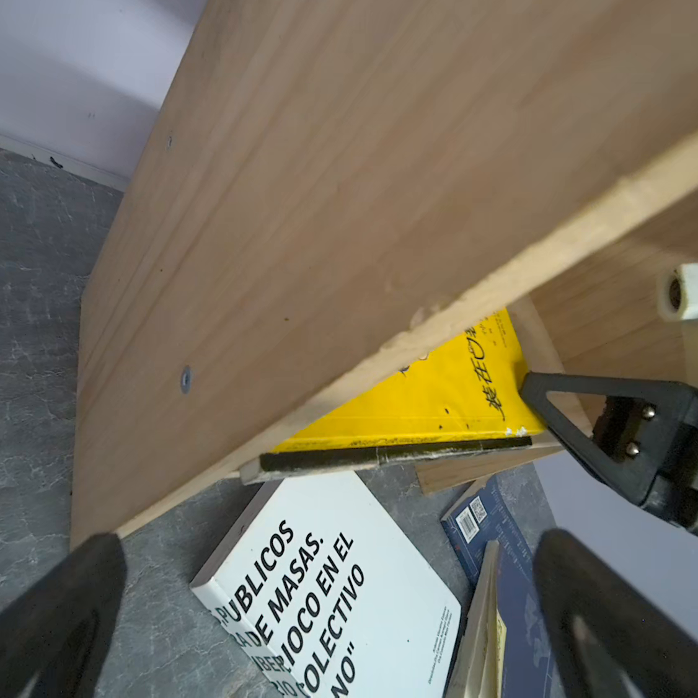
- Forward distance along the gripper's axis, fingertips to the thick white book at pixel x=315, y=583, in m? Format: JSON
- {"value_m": 0.152}
